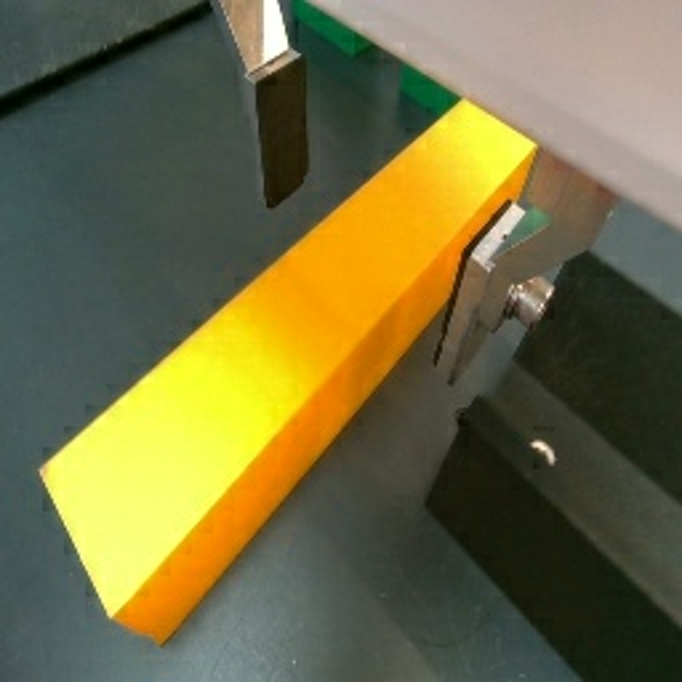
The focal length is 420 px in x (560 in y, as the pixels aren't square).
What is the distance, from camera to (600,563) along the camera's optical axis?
9.2cm

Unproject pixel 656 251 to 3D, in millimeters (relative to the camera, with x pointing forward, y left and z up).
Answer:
(203, -159, 34)

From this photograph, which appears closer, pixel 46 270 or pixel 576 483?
pixel 576 483

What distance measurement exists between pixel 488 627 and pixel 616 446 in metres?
0.07

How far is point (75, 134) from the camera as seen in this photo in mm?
228

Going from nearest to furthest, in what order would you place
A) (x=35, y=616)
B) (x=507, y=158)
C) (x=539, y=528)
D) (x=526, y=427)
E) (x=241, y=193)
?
(x=539, y=528)
(x=35, y=616)
(x=526, y=427)
(x=507, y=158)
(x=241, y=193)

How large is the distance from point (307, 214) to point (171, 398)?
0.11m

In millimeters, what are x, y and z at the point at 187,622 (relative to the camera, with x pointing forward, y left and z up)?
(124, 44, -63)

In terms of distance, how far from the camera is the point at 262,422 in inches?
4.48

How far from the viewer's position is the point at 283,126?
0.453 ft

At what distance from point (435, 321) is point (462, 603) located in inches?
3.31

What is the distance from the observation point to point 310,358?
0.12 metres

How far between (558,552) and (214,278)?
0.490ft

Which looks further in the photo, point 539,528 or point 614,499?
point 614,499

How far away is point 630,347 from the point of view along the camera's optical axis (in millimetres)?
143

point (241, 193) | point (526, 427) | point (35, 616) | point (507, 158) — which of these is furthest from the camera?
point (241, 193)

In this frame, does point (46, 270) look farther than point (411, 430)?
Yes

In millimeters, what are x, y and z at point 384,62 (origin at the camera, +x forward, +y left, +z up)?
(276, -35, 140)

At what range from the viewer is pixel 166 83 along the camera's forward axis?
0.26 metres

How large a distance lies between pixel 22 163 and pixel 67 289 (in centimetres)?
7.9

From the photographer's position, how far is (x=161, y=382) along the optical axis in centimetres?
11.8

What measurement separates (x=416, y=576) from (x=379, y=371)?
0.05m

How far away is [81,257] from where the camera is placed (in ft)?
0.62
